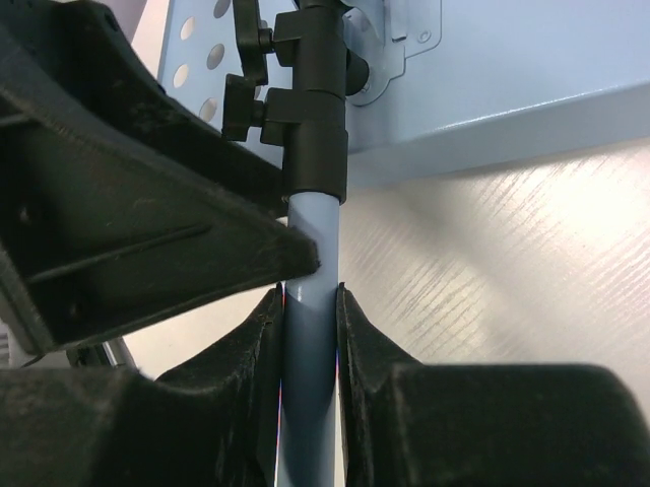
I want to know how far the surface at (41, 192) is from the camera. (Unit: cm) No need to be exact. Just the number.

11

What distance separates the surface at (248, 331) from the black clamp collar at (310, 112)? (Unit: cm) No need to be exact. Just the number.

9

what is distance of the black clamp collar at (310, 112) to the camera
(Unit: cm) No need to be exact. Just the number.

15

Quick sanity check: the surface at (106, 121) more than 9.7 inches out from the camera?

No

